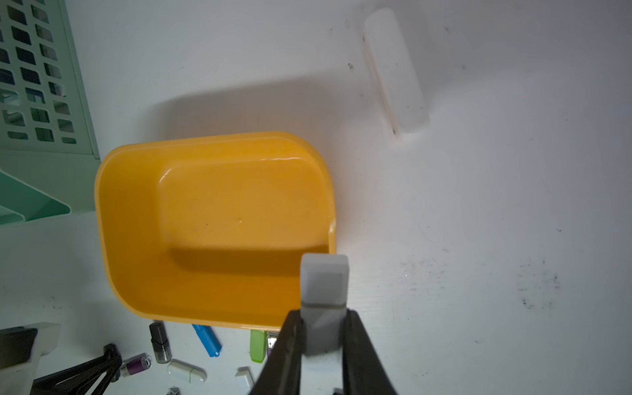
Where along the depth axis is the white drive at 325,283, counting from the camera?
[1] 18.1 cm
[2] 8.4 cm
2
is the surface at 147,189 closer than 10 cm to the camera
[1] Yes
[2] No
2
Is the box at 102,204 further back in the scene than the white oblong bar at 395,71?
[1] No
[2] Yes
2
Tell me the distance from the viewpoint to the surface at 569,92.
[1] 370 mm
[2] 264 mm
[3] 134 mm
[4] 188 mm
4
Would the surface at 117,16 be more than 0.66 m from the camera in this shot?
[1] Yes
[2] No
2
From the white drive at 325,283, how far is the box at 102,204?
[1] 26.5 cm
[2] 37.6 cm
1
